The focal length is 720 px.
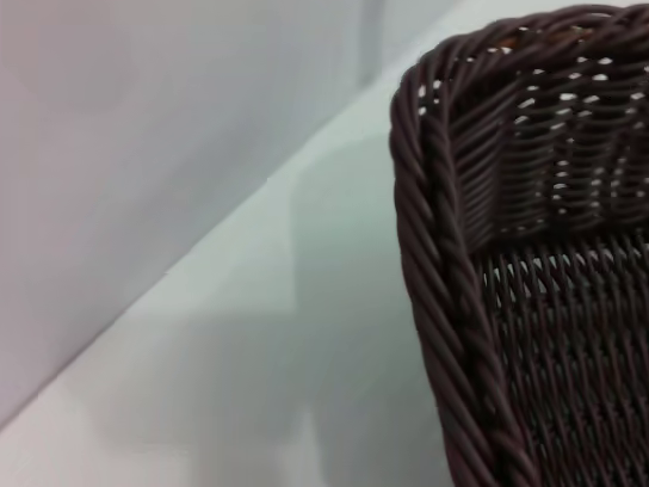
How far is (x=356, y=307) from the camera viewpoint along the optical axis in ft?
1.132

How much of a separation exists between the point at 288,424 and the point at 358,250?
88 millimetres

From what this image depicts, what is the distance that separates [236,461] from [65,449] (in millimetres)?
78

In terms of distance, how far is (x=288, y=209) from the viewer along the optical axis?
362mm

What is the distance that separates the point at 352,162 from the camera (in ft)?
1.196

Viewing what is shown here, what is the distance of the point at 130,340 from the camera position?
1.143 feet

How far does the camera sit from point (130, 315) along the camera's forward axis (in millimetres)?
353

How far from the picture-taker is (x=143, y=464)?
0.326 metres

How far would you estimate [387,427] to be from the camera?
1.062ft

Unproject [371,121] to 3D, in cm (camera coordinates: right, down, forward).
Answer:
(2.4, -6.3, 37.5)

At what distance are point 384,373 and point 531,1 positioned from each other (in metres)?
0.209

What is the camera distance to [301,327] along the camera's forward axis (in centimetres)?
34.3

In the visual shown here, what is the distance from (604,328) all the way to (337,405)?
0.127 meters

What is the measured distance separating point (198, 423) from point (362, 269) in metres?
0.103

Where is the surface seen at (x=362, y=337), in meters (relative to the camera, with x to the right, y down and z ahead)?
(0.018, 0.044, 0.340)

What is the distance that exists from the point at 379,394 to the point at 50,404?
15.1cm

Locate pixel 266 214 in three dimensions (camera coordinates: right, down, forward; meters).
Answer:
(-0.029, -0.015, 0.363)

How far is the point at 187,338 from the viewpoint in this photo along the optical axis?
0.347m
